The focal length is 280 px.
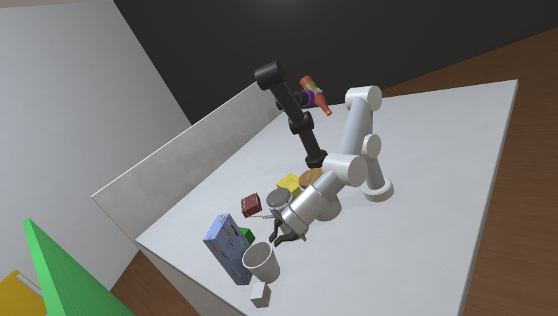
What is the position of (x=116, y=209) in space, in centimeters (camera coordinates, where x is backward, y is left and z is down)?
(-119.2, 68.8, 21.9)

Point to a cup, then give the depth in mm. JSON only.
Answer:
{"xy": [259, 256], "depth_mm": 760}

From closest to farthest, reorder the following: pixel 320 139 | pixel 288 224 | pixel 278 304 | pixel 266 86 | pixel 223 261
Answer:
pixel 288 224
pixel 278 304
pixel 223 261
pixel 266 86
pixel 320 139

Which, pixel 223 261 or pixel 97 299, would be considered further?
pixel 97 299

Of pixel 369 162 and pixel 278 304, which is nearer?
pixel 278 304

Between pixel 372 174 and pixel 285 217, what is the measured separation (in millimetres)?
320

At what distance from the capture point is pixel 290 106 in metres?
0.949

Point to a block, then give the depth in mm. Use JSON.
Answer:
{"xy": [260, 295], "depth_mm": 657}

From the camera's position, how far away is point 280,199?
2.468ft

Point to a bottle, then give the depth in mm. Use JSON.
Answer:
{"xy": [318, 97], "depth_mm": 1391}

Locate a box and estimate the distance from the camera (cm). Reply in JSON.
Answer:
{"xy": [251, 205], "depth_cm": 101.6}

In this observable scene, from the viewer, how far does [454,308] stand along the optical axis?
0.501 metres

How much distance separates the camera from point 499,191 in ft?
5.746

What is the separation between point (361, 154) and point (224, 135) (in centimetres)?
98.3

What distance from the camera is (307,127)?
101.6 centimetres

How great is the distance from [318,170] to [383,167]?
258mm

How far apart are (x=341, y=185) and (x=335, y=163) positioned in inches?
1.89

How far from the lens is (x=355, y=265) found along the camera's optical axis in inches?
26.00

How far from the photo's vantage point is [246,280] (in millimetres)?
743

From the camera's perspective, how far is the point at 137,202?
1.248m

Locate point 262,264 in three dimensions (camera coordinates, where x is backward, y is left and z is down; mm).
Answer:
(-678, 39, 256)
